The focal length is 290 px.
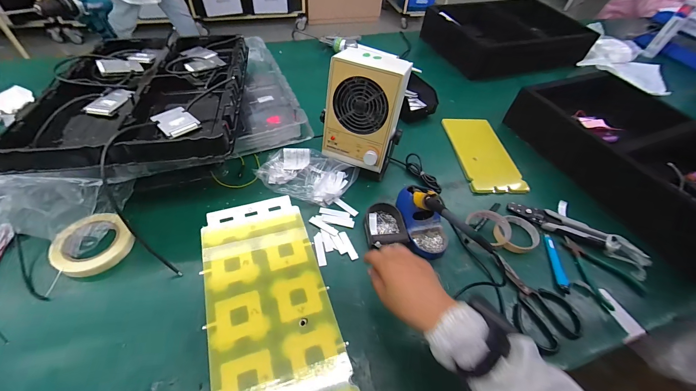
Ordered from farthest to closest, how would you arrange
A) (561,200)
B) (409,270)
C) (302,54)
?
(302,54) > (561,200) > (409,270)

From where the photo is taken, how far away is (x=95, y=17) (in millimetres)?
784

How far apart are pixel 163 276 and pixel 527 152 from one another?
855 millimetres

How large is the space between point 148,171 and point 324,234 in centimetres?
33.0

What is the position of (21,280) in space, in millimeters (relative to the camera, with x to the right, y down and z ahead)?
(-524, 137, 471)

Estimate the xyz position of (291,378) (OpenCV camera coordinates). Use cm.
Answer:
(-5.8, 18.7, 30.0)

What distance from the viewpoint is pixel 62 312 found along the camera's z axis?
0.452 metres

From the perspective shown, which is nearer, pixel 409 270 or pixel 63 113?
pixel 409 270

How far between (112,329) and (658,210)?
1.135 m

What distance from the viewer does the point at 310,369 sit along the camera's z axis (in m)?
0.306

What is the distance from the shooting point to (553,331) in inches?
19.26

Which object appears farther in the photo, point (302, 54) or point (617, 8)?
point (617, 8)

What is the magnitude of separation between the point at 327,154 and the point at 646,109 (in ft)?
2.534

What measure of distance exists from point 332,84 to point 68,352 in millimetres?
588

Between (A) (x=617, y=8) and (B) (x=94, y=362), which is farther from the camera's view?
(A) (x=617, y=8)

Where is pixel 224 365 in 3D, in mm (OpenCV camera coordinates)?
(-128, 175, 302)

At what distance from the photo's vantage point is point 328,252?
55.3cm

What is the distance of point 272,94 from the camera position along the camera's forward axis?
2.318ft

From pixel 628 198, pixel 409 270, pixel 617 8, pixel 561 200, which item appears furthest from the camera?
pixel 617 8

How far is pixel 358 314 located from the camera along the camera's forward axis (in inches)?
18.89

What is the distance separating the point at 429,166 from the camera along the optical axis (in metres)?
0.760

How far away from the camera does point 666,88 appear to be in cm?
93.5

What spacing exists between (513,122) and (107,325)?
0.977 metres
